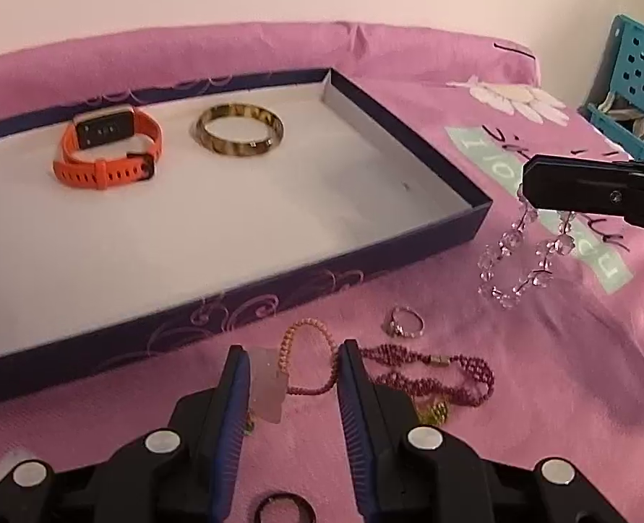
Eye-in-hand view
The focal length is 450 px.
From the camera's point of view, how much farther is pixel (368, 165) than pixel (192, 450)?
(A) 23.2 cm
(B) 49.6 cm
A
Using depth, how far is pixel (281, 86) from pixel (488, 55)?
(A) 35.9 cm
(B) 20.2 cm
A
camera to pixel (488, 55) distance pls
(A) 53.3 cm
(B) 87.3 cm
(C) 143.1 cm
A
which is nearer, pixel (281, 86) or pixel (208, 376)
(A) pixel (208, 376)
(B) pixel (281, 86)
A
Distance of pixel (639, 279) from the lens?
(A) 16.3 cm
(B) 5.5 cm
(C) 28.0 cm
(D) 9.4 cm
C
